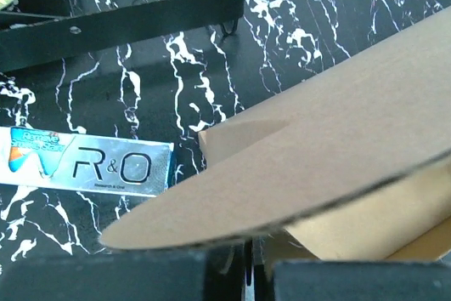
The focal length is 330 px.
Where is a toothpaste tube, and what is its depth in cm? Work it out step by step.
Location: (22, 156)
Edge pixels: (74, 189), (79, 134)
Span in the image = √((79 - 74)² + (189 - 134)²) = 55 px
True span ≈ 4.5 cm
Distance from the camera = focal length × true span / span in the image = 330 × 4.5 / 55 = 27.0 cm
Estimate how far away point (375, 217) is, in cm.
32.2
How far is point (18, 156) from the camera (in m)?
0.263
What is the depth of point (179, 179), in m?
0.314
